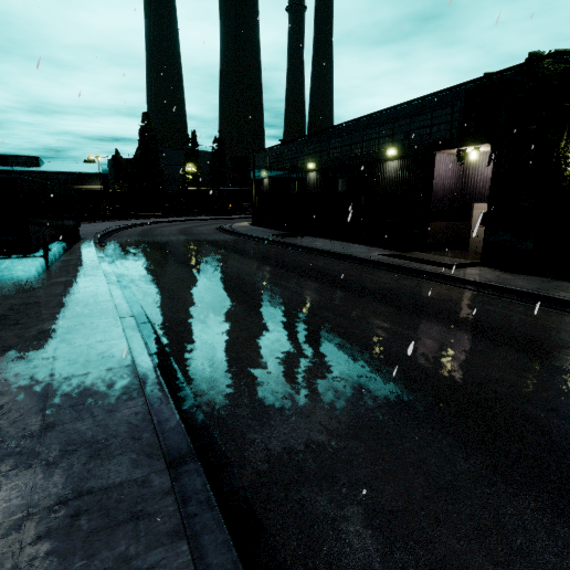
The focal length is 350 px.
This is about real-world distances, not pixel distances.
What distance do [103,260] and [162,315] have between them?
29.7ft

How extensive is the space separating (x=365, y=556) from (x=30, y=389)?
16.8 ft

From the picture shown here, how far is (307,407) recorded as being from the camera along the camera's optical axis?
215 inches

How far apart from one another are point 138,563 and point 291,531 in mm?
1370

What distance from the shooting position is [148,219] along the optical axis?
182 ft

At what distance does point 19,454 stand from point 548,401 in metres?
7.39

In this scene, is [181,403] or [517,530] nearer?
[517,530]

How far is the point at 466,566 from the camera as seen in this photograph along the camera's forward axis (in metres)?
3.16

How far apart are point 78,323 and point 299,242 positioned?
17.7 meters

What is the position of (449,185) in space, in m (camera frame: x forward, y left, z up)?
(18.33, -8.41, 5.15)

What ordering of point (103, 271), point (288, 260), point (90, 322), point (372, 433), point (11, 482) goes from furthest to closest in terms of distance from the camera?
1. point (288, 260)
2. point (103, 271)
3. point (90, 322)
4. point (372, 433)
5. point (11, 482)

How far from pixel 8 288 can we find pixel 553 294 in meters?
17.3

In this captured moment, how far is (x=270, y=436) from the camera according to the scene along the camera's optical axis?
4770 mm

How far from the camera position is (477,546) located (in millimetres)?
3340

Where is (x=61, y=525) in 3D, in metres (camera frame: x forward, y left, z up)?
(3.13, 1.99, -2.14)

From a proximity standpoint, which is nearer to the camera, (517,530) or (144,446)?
(517,530)

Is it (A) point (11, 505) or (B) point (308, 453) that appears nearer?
(A) point (11, 505)

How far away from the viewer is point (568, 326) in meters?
9.16

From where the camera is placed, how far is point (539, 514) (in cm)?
370

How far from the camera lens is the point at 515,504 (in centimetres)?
381

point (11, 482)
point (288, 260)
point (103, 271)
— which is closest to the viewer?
point (11, 482)

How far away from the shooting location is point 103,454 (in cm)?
400

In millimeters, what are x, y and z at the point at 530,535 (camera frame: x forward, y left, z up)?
(3465, -2323, -2369)
